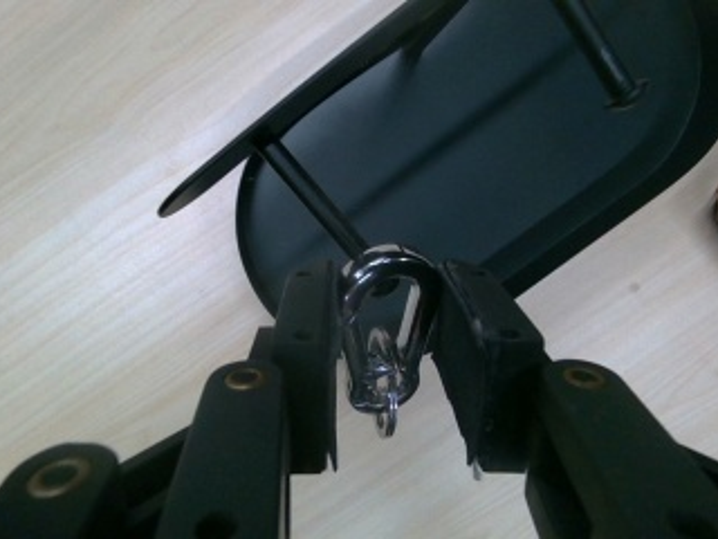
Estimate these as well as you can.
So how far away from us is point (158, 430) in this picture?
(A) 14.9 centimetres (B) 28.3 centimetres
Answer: B
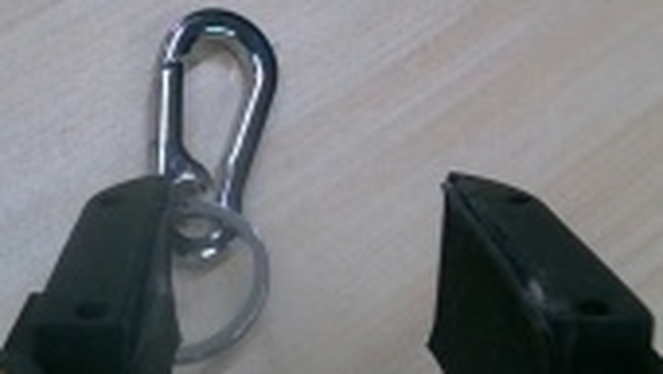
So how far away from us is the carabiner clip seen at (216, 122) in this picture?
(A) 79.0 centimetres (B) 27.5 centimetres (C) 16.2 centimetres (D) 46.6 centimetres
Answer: C
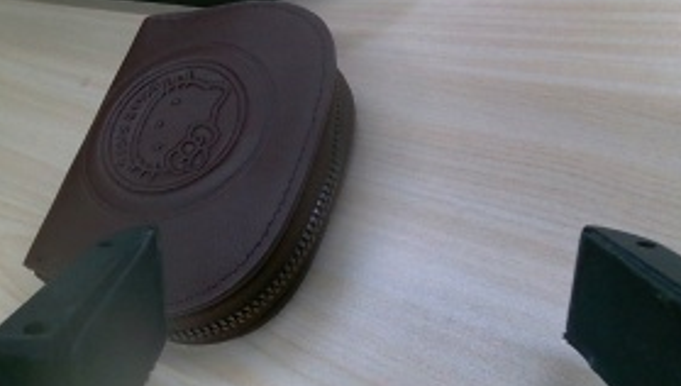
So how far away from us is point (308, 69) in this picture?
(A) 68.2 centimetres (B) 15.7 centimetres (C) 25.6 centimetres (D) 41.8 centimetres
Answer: B
